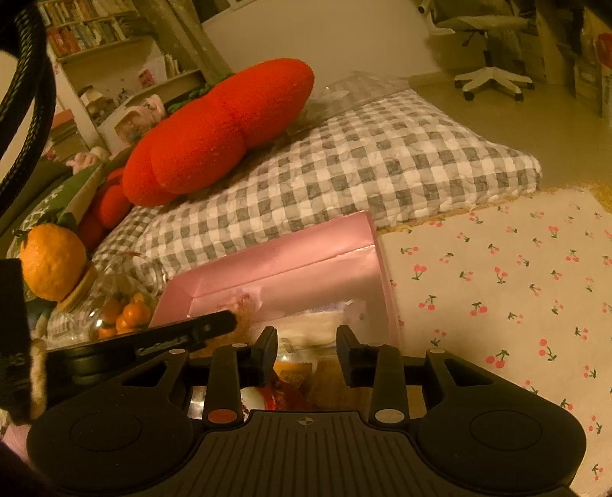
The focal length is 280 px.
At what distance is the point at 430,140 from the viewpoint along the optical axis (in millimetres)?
275

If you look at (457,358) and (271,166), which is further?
(271,166)

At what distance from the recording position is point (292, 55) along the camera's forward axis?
63.43 inches

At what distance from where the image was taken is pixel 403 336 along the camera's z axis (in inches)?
8.13

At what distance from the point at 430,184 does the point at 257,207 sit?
198 mm

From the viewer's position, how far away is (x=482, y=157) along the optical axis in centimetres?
25.2

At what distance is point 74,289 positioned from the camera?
26.2cm

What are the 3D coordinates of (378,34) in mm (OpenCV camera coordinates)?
(482, -1556, 1420)

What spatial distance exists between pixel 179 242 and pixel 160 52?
2.131 metres

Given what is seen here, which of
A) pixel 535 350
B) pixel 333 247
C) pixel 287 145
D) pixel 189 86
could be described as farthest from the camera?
pixel 189 86

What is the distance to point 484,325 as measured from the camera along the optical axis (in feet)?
0.593

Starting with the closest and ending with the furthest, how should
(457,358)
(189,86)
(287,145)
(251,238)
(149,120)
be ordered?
(457,358) < (251,238) < (287,145) < (149,120) < (189,86)

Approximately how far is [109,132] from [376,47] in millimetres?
1733

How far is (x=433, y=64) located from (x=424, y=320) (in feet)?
6.907

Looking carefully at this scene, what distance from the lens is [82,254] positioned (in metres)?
0.273

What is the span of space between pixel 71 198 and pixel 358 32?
1.932m

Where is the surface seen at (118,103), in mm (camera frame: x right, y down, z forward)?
(-1092, -927, 1186)

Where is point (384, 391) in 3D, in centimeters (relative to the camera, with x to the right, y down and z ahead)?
(2.0, 3.3, 6.7)

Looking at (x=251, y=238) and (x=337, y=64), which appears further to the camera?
(x=337, y=64)

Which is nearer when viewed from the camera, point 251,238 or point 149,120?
point 251,238

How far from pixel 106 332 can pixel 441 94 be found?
6.462 ft

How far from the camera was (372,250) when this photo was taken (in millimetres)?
279

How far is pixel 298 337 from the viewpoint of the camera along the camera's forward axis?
0.219 meters
